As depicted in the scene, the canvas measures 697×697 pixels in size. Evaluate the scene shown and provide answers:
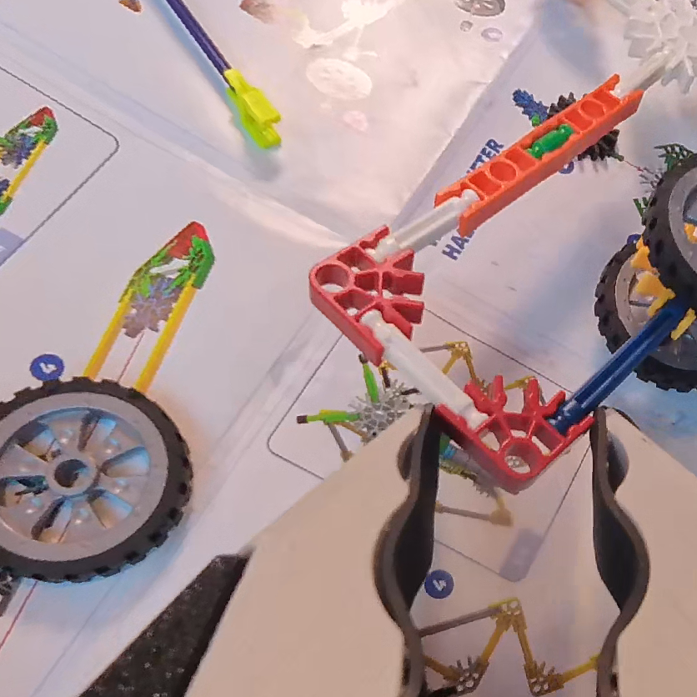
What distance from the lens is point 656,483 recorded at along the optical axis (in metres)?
0.099

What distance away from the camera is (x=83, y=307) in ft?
0.620

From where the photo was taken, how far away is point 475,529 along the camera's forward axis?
159mm

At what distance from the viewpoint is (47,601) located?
0.511 ft

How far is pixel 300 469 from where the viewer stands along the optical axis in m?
0.168

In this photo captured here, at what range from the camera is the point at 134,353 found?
18.3cm

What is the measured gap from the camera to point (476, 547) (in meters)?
0.157

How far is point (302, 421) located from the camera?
0.568 ft

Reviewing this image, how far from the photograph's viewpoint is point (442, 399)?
137 mm
